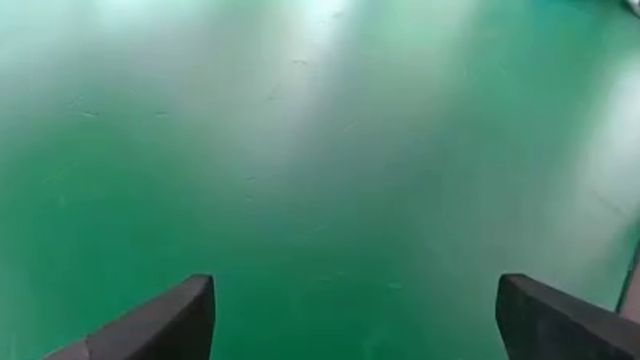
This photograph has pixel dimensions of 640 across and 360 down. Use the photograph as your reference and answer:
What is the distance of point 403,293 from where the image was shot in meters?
0.152

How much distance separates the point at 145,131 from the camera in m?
0.194

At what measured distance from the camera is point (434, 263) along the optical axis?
0.537 feet

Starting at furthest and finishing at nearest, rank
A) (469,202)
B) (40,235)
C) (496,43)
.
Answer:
(496,43), (469,202), (40,235)

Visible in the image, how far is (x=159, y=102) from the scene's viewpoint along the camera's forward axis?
0.688ft

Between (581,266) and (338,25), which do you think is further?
(338,25)

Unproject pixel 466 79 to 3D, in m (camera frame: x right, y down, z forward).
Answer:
(0.076, -0.052, 0.270)

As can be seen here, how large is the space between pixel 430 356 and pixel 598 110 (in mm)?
189

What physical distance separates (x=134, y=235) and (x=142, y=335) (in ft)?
0.280

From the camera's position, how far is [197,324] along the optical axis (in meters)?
0.092

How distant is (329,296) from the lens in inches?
5.78

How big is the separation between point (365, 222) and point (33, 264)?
10.2cm

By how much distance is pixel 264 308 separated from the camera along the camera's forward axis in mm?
140

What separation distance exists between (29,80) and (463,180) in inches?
7.10

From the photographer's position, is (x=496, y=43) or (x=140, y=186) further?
(x=496, y=43)

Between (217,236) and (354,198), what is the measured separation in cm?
5.1

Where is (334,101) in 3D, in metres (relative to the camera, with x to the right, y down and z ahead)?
(0.006, -0.035, 0.233)

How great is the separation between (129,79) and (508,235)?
0.166m

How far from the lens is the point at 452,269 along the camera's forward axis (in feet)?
0.535

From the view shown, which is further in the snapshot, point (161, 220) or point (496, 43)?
point (496, 43)

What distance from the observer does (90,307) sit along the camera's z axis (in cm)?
13.1

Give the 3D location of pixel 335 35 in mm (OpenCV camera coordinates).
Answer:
(9, -80, 288)

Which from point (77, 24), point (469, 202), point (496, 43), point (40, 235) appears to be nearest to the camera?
point (40, 235)
